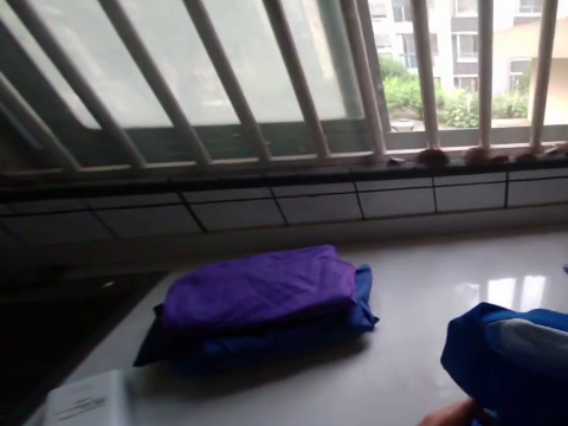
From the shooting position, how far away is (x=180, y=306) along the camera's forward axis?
1.747ft

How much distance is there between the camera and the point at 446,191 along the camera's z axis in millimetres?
722

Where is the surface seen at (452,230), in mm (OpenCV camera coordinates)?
(333, 35, 766)

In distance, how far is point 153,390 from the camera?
52.3cm

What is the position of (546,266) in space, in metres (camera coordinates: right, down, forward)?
(0.449, 0.115, 0.568)

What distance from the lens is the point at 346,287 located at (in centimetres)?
50.3

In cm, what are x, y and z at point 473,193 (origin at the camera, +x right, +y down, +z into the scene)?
(35.2, -7.0, 70.9)

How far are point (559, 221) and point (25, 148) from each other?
953 mm

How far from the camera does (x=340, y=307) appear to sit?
0.486 meters

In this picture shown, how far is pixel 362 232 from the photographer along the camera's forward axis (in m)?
0.808

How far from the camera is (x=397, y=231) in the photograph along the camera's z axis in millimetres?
792

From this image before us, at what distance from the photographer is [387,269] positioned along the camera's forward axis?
0.756 m

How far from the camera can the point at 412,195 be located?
743mm
